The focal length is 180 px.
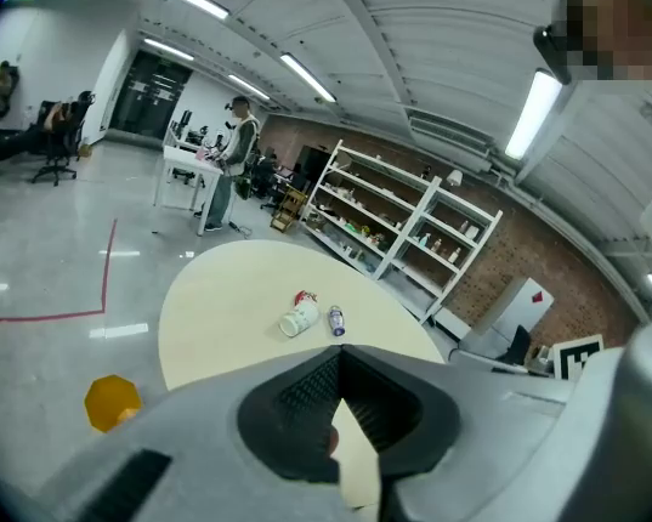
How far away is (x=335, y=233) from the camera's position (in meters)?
3.878

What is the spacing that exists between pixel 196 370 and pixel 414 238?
2825mm

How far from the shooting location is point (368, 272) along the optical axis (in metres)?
3.012

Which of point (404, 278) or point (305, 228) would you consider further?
point (305, 228)

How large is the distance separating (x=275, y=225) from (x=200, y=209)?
1.232 meters

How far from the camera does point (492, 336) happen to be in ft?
6.178

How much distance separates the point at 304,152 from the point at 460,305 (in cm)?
454.5

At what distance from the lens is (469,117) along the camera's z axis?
63.99 inches

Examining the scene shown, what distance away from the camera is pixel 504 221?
2123 mm

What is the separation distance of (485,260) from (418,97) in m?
2.676

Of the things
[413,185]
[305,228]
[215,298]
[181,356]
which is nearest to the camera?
[181,356]

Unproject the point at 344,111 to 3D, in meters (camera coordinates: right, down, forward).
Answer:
(0.385, -3.521, 3.570)

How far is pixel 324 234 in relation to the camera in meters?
3.600

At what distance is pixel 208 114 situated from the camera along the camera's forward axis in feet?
13.275

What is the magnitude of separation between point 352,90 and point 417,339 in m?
3.896

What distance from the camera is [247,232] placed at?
2.511 m

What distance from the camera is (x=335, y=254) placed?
138.12 inches

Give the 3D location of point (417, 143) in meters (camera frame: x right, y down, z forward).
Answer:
(1.617, -2.117, 2.738)

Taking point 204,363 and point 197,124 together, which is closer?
point 204,363

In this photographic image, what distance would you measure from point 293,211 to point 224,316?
120.94 inches

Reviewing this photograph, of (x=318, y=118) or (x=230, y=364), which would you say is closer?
(x=230, y=364)

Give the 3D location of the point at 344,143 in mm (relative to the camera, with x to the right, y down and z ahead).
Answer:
(400, -2740, 3834)

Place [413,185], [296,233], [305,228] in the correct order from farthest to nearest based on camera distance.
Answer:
[305,228] > [296,233] > [413,185]
